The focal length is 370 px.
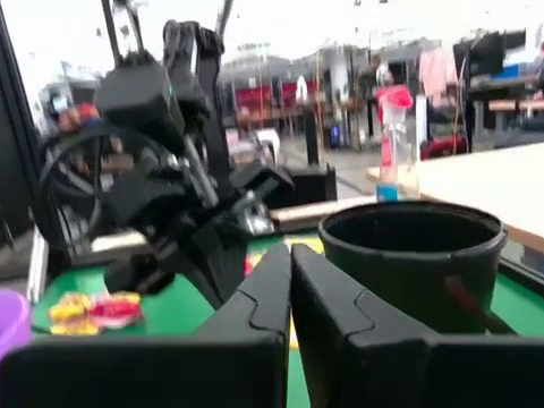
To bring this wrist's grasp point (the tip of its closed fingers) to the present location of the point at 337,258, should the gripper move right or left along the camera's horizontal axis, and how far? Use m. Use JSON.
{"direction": "right", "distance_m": 0.057}

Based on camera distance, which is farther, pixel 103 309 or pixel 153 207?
pixel 103 309

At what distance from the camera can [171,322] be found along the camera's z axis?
499mm

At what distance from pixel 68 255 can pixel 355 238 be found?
23.23 inches

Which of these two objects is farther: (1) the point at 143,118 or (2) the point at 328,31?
(2) the point at 328,31

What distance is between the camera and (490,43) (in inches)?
150.52

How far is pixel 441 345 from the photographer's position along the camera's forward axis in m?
0.038

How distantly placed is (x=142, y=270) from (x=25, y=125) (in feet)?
1.711

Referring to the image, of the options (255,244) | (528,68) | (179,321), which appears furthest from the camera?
(528,68)

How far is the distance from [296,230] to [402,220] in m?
0.329

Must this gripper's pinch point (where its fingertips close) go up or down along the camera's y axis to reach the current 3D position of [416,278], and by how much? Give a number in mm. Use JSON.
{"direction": "down", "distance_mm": 44}

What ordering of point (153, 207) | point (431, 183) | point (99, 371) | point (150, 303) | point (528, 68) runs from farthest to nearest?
point (528, 68) > point (431, 183) > point (150, 303) > point (153, 207) > point (99, 371)

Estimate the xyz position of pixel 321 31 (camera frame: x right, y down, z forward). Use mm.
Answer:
(640, -2257, 4847)

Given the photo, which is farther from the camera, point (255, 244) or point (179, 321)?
point (255, 244)

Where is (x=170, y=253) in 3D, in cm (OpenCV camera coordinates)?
(-8.4, 4.1, 30.2)

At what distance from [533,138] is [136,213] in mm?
4286

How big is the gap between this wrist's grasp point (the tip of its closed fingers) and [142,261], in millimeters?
251

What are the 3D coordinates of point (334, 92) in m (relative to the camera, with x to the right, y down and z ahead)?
(0.840, -1.500, 5.014)

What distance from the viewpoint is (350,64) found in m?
4.938

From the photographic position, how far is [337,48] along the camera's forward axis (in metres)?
4.897

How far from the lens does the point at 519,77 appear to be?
3.746 meters

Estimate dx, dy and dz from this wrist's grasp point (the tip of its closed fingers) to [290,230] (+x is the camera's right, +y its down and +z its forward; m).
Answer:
(0.033, 0.037, 0.661)

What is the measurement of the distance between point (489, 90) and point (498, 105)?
9.35 inches

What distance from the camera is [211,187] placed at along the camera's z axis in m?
0.328

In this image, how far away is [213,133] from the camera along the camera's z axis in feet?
2.240

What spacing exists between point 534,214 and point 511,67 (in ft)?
13.609

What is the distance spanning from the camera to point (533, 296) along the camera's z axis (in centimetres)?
47.3
